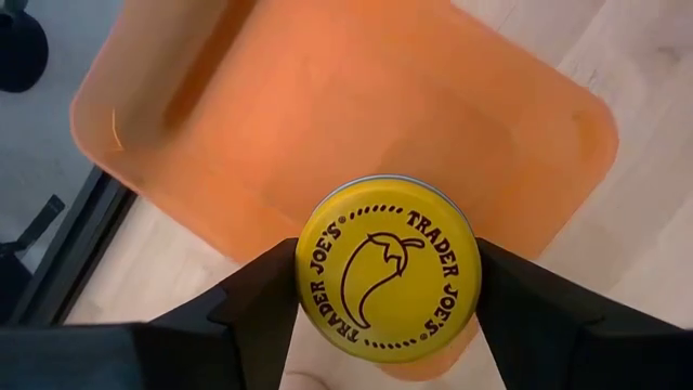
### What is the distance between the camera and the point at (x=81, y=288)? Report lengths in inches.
About 8.7 inches from the camera.

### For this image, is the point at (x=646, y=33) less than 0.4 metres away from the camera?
Yes.

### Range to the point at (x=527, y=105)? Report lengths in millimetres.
Around 182 millimetres.

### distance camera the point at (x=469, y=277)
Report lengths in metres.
Close to 0.084 metres.

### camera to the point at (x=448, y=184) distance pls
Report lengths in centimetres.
I'd estimate 19.0 centimetres.

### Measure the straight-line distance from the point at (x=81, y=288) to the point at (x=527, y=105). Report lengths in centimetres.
Best guess: 28.7 centimetres.

